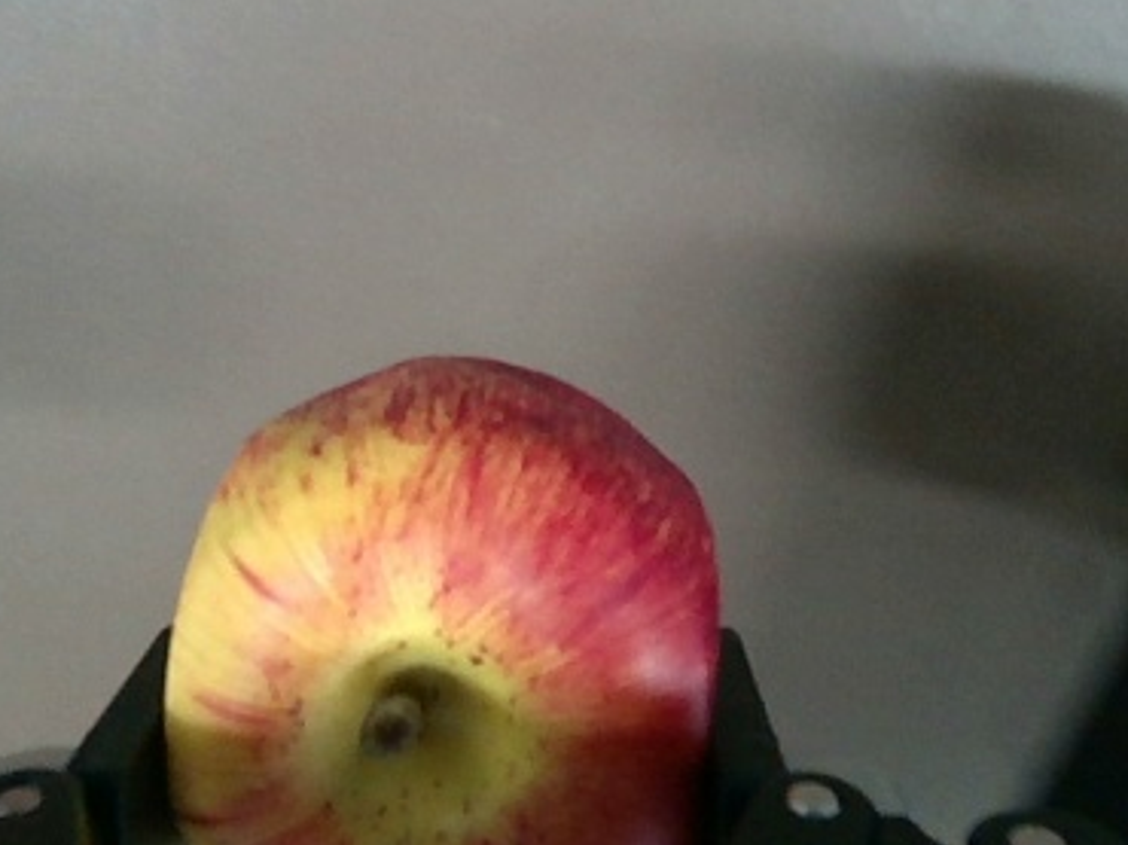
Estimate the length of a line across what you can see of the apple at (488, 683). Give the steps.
True span ≈ 6.0 cm
Edge pixels: (172, 644), (711, 711)
Span in pixels = √((711 - 172)² + (711 - 644)²) = 543 px
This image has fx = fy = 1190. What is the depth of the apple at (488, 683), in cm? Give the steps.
Distance from the camera = focal length · true span / span in pixels = 1190 · 6.0 / 543 = 13.1 cm
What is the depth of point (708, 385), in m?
0.368
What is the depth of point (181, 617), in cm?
13.2
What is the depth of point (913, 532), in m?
0.382
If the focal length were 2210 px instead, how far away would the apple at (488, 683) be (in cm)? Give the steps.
Distance from the camera = focal length · true span / span in pixels = 2210 · 6.0 / 543 = 24.4 cm
